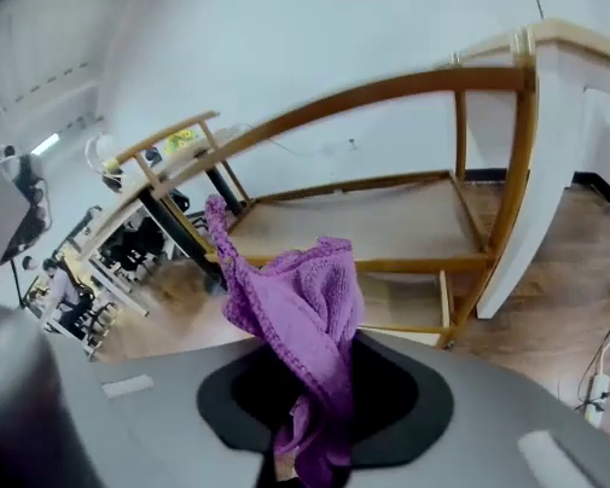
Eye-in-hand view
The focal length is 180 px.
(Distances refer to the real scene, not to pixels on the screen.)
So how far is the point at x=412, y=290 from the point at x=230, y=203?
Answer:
1077 mm
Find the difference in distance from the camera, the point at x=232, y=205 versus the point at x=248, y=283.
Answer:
1032 mm
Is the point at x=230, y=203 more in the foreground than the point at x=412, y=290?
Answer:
no
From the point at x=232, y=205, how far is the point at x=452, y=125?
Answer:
1331 mm
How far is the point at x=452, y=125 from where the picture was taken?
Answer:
650 mm
